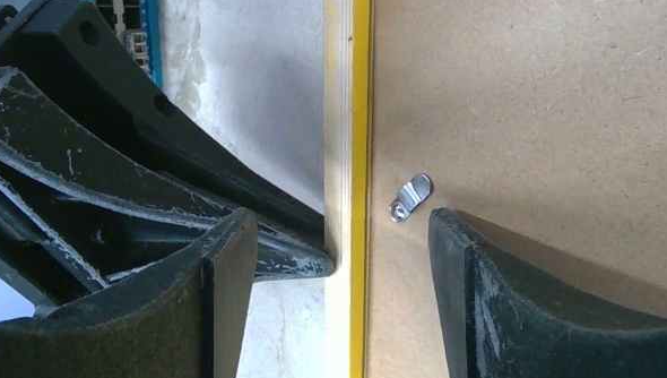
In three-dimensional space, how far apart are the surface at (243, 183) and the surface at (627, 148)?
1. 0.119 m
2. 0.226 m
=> 1
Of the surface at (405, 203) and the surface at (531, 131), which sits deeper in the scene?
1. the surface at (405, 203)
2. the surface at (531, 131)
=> 1
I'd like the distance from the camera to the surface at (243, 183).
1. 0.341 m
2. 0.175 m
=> 2
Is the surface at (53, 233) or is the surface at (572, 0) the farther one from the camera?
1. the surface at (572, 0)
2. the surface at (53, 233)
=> 2
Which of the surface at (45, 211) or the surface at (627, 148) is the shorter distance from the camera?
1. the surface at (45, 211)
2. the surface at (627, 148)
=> 2
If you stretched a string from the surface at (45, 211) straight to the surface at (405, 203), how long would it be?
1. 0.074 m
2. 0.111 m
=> 2
